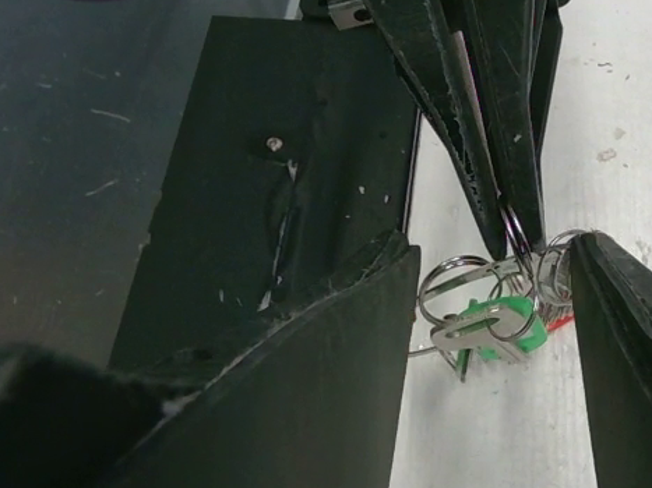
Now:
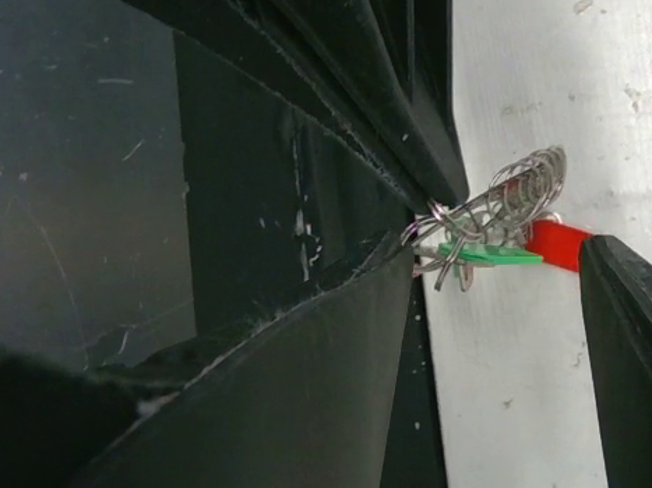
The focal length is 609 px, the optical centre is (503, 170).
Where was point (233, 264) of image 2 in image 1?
[171, 336]
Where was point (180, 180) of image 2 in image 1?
[143, 231]
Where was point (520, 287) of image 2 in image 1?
[494, 429]
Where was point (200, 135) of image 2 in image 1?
[183, 189]
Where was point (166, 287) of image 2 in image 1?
[78, 348]
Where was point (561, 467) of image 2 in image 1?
out of view
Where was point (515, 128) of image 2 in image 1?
hidden
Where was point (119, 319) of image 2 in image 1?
hidden
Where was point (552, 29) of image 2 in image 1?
[574, 170]
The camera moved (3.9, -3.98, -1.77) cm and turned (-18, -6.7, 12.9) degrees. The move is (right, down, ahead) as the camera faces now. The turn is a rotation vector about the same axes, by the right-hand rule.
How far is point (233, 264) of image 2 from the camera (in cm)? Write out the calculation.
In image 1: (171, 336)
Lens distortion: small
With the camera's turn undone = (171, 336) rotated by (18, 6.7, -12.9) degrees = (291, 194)
Parallax in y = 194 − 264 = -70 px
Pixels from centre = 194 − 170 = 24 px
Depth = (focal length × move down − pixels from centre × move ahead) ÷ parallax = (609 × (-3.98) − 24 × (-1.77)) ÷ (-70) = (-2423.82 − (-42.48)) ÷ (-70) = -2381.34 ÷ (-70) = 34.0 cm
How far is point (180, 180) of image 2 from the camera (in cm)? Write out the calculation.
In image 1: (143, 231)
Lens distortion: small
With the camera's turn undone = (143, 231) rotated by (18, 6.7, -12.9) degrees = (234, 109)
Parallax in y = 109 − 180 = -71 px
Pixels from centre = 109 − 170 = -61 px
Depth = (focal length × move down − pixels from centre × move ahead) ÷ parallax = (609 × (-3.98) − (-61) × (-1.77)) ÷ (-71) = (-2423.82 − 107.97) ÷ (-71) = -2531.79 ÷ (-71) = 35.7 cm
